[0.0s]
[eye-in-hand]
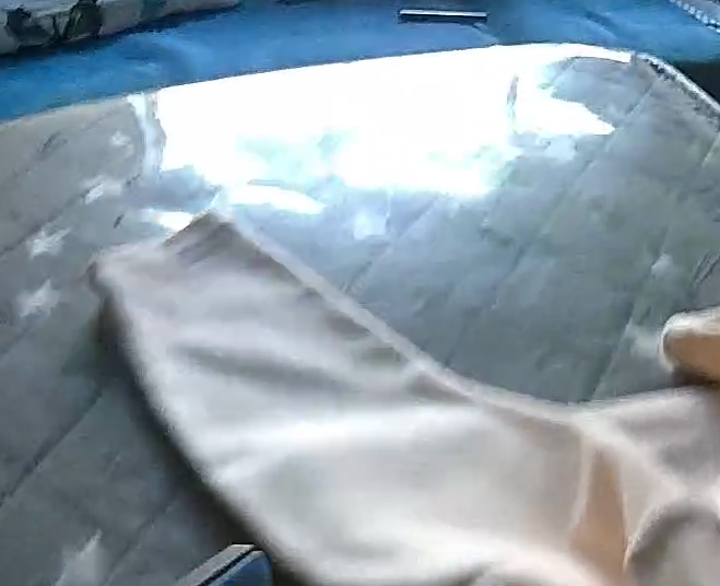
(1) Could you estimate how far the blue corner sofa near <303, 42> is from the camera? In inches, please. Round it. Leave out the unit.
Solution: 53
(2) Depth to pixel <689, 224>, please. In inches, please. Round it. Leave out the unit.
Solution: 15
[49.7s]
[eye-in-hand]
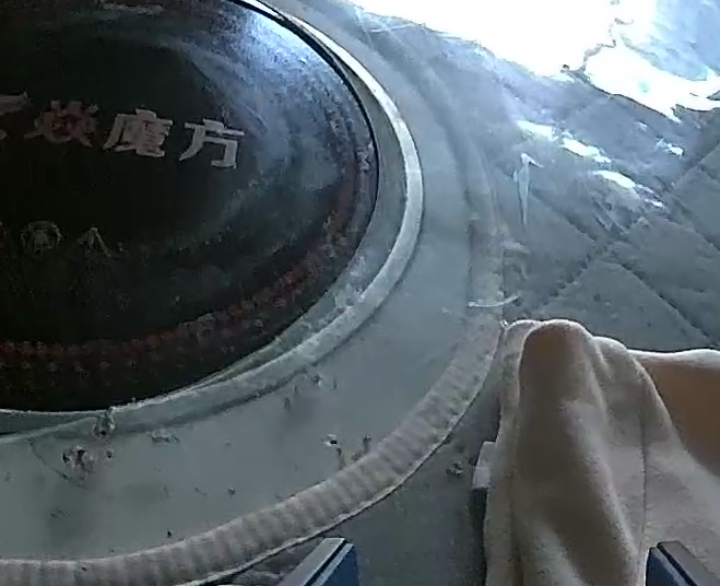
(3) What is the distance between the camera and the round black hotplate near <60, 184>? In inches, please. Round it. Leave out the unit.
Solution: 9
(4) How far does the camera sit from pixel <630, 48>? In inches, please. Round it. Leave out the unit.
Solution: 16
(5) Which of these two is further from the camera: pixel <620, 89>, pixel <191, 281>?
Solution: pixel <620, 89>
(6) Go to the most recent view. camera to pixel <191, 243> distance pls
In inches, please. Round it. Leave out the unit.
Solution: 9
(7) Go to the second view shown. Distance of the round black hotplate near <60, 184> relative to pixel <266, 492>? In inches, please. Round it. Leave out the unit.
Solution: 5
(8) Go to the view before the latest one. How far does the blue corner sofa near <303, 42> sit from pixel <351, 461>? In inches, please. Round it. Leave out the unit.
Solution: 47
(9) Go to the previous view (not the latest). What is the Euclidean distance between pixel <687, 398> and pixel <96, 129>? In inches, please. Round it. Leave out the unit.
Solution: 14
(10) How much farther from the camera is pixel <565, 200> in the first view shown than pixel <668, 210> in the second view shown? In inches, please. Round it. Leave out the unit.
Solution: 3
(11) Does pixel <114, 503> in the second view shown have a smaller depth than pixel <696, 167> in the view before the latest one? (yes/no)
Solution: Yes
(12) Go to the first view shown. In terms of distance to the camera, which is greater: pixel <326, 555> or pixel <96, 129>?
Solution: pixel <96, 129>
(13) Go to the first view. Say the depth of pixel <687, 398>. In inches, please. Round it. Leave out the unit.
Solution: 11
